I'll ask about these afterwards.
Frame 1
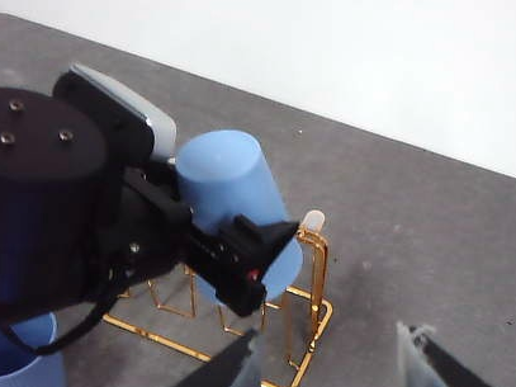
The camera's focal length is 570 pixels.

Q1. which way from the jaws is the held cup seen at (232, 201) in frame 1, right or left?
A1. left

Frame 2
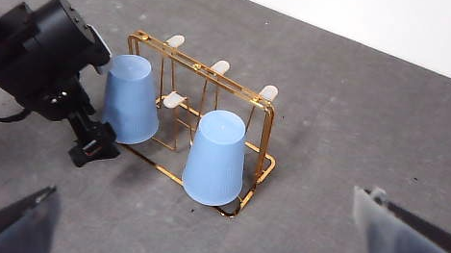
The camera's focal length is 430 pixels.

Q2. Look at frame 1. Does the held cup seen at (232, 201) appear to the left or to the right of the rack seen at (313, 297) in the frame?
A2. left

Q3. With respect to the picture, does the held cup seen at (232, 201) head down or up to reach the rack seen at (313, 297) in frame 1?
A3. down

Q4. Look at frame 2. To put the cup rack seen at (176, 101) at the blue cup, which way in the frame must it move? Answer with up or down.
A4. down

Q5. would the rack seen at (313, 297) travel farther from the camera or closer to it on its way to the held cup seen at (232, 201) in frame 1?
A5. closer

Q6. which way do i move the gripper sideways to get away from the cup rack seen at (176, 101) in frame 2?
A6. right

